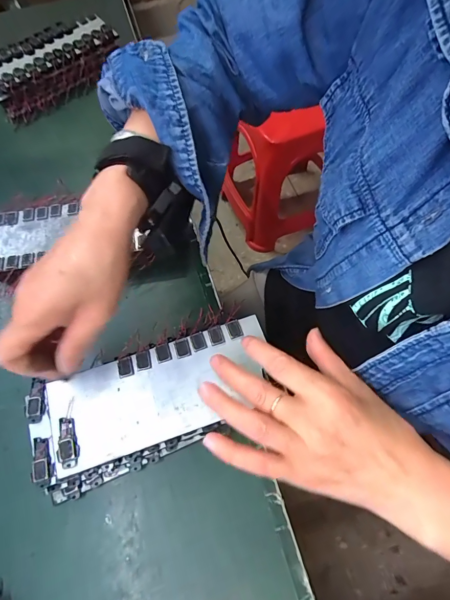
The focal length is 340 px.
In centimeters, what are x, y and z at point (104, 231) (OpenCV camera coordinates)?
(-8.6, -4.8, 24.1)

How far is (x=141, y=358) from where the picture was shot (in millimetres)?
312

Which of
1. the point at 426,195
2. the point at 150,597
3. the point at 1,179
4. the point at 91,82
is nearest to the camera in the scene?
the point at 426,195

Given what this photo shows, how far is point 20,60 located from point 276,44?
462 mm

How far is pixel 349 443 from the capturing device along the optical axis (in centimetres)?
22.4

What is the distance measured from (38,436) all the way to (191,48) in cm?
35.6

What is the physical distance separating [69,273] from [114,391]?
0.12m

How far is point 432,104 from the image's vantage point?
0.18 meters

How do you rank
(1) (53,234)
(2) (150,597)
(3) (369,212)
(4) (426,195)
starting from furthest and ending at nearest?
(1) (53,234), (2) (150,597), (3) (369,212), (4) (426,195)

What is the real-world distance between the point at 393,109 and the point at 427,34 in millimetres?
35

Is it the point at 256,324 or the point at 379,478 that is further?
the point at 256,324

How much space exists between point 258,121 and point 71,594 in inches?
18.64

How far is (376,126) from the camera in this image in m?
0.21

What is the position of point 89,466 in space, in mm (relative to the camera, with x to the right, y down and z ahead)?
(-111, 137, 279)

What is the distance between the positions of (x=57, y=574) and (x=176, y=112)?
0.39 metres

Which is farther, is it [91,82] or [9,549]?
[91,82]

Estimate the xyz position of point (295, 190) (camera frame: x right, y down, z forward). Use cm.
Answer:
(28.2, -44.0, 137.2)

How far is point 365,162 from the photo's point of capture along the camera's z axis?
0.22 metres

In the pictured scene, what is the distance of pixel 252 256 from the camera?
48.64 inches

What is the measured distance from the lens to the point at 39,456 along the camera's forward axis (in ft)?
0.95

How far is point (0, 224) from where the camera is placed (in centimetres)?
39.1

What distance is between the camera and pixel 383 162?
21.2cm

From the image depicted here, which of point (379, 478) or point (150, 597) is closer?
point (379, 478)
